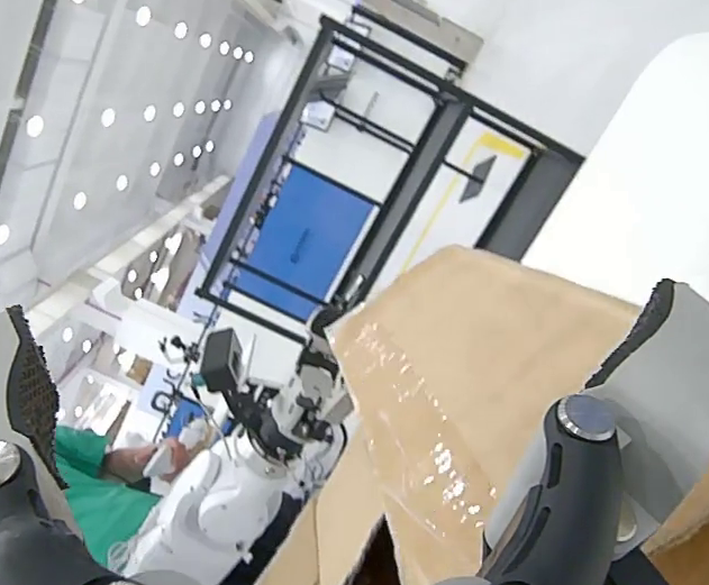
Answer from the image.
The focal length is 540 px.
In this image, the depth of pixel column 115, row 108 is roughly 5.39 m.
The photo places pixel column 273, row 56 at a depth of 5.95 m.
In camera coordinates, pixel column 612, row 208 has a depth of 0.52 m.
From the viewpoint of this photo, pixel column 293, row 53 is 5.94 m away.
